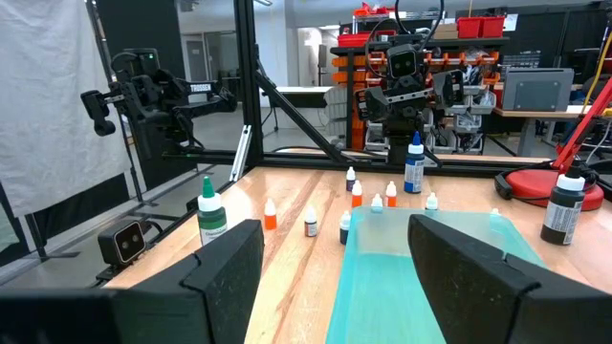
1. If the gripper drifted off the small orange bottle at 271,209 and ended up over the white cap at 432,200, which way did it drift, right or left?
right
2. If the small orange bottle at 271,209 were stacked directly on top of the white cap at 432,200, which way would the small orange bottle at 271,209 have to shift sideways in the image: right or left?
right
